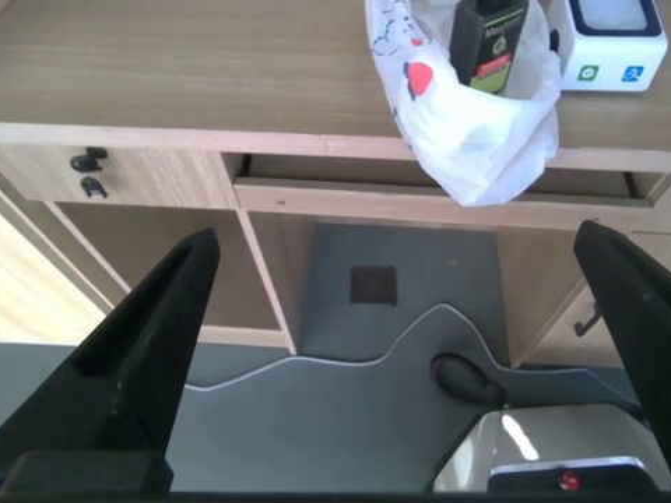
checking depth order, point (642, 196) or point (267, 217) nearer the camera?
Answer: Point (642, 196) is the nearer one.
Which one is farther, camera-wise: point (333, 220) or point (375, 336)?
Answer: Point (333, 220) is further.
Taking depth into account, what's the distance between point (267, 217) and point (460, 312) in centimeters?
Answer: Estimated: 58.8 cm.
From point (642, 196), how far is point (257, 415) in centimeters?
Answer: My estimate is 82.1 cm.
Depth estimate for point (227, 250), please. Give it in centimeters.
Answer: The depth is 108.2 cm.
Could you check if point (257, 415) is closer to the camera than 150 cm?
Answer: yes
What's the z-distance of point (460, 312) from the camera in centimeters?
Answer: Roughly 110.1 cm.
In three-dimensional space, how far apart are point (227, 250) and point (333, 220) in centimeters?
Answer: My estimate is 31.6 cm.
